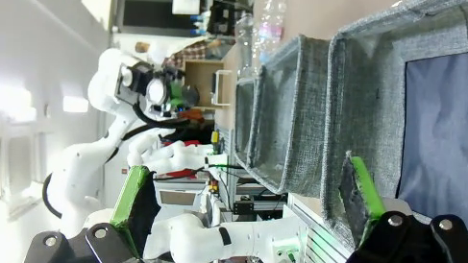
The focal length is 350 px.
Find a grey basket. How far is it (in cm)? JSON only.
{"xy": [297, 129], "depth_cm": 43.1}
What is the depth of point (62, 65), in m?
3.836
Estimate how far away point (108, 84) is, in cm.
82.4
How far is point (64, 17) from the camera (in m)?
3.829
